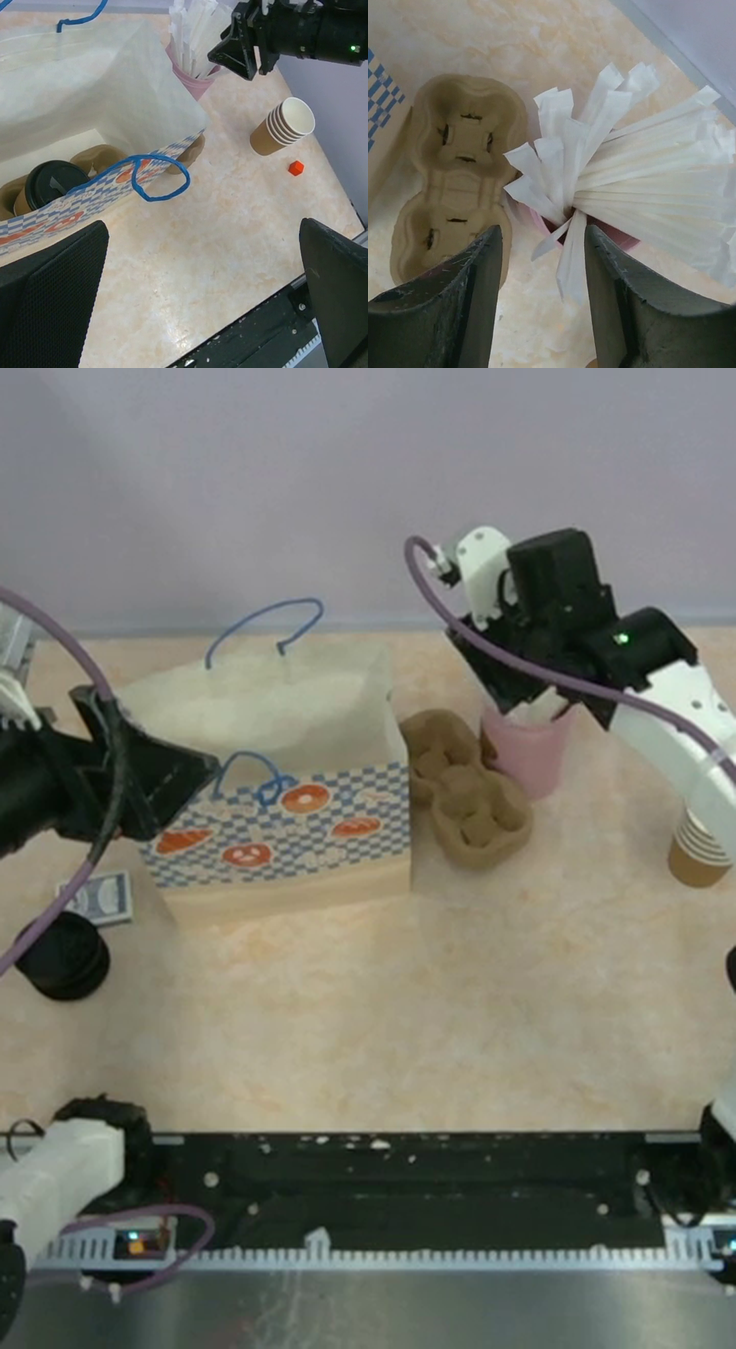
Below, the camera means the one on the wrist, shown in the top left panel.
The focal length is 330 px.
* **gap fingertips the takeout coffee near (51,184):** 32.8 centimeters
* **the open white paper bag near (64,99) horizontal offset from tool tip:** left: 18.7 centimeters
* **range to the open white paper bag near (64,99):** 44.3 centimeters
